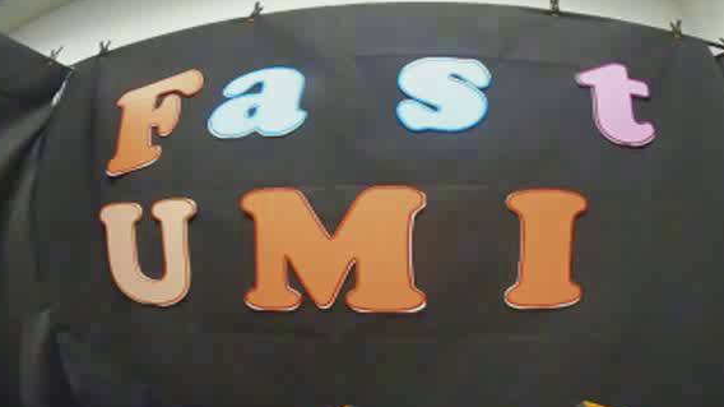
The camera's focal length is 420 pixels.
Relative to the camera, pixel (x=356, y=304) sits at a depth of 0.839 meters.
Pixel (x=681, y=338) is at a depth of 0.716 meters.
From pixel (x=161, y=347) to pixel (x=427, y=189) it is 0.772 meters.
Between pixel (x=640, y=243) and pixel (x=485, y=75), the distance is 0.570 meters.
The camera sees pixel (x=161, y=347) at a depth of 0.896 meters.
The vector from pixel (x=356, y=304) to pixel (x=681, y=338) has a length of 0.772 meters.
In this image, the depth of pixel (x=485, y=75) is roughly 0.902 meters.
From the viewpoint of this photo, pixel (x=427, y=189) is 0.864 meters away.
